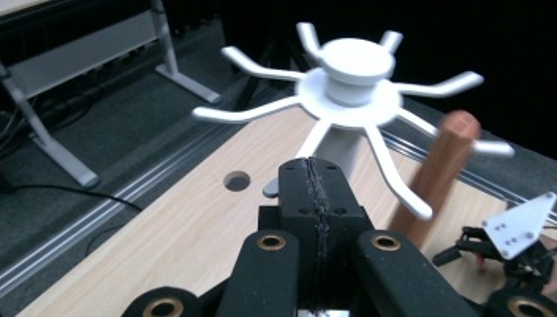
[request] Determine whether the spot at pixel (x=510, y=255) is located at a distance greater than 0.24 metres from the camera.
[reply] Yes.
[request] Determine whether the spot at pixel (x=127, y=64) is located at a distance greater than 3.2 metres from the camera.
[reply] No.
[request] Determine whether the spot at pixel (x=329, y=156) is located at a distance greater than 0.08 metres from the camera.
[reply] Yes.
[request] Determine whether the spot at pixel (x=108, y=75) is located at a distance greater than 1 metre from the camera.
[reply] Yes.
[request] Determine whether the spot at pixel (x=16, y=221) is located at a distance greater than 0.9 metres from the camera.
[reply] Yes.
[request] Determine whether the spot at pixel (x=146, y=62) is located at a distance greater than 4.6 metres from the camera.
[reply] No.
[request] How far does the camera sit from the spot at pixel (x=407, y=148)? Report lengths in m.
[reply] About 1.63 metres.
